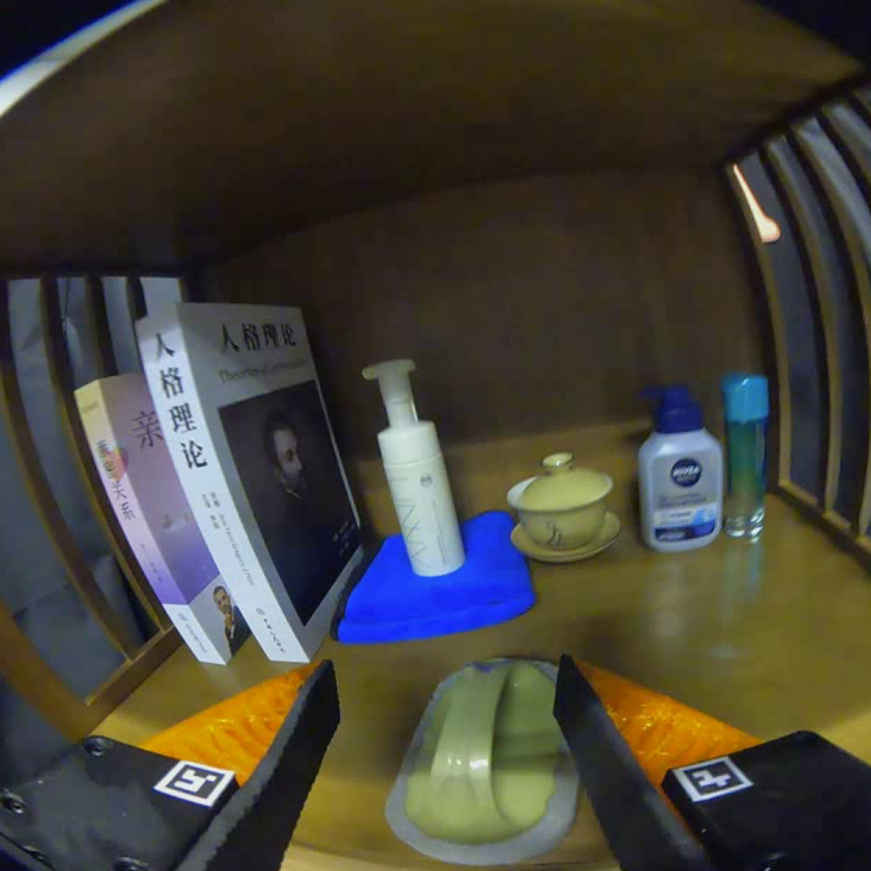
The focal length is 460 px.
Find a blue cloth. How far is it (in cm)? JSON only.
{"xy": [407, 607], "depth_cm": 28.8}
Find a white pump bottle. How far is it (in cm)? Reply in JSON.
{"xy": [407, 439], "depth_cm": 30.6}
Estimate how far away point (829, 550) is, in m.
0.252
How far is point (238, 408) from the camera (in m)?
0.252
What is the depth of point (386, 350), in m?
0.379
